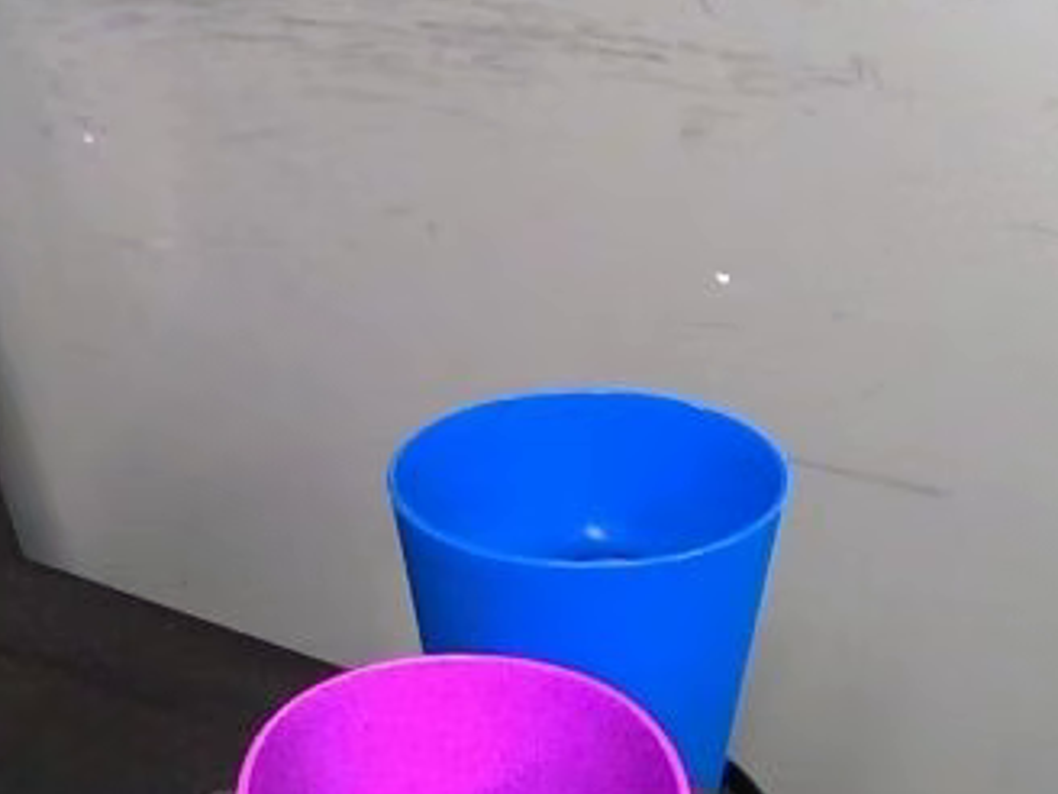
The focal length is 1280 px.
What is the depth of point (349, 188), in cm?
68.7
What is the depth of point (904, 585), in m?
0.609
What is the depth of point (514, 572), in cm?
18.7
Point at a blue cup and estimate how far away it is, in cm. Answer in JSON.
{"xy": [585, 530], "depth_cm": 23.2}
